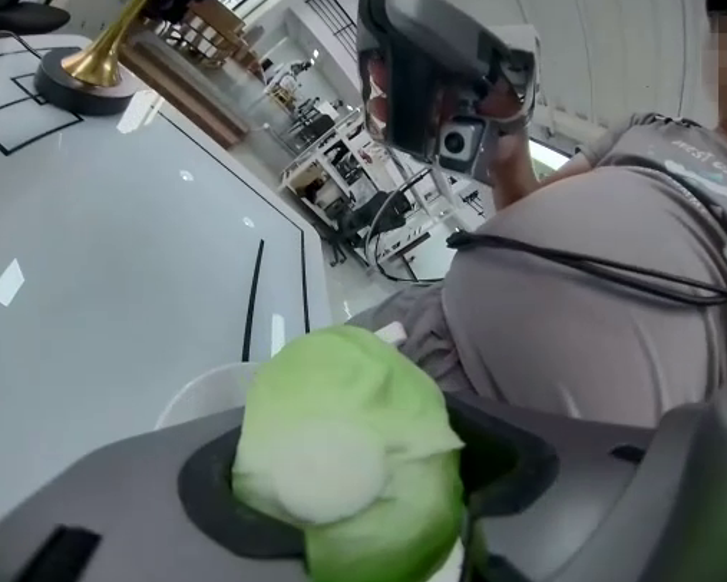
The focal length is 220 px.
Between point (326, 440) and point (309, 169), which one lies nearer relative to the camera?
point (326, 440)

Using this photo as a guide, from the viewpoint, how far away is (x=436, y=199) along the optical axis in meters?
3.42

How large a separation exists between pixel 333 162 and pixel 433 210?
1.85m

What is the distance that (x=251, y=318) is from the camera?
0.635 ft

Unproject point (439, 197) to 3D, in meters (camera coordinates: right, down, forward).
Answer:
(1.284, -1.598, 3.415)

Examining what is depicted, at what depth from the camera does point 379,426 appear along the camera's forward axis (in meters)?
0.07

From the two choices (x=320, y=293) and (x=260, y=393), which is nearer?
(x=260, y=393)

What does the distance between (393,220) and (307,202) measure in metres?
1.17

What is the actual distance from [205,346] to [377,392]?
5.43 inches

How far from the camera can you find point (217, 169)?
25.4cm

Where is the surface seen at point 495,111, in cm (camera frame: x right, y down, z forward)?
(10.0, -13.8, 12.2)

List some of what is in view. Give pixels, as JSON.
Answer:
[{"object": "pale green vegetable", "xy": [346, 479]}, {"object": "plain white dish", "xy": [201, 394]}]

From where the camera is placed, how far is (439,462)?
0.231 feet

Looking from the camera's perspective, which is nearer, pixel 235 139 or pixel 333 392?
pixel 333 392

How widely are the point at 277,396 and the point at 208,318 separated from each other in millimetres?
119

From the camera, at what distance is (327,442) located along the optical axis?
0.228 ft

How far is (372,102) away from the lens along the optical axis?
12.9 centimetres

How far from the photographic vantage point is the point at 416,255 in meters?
4.22
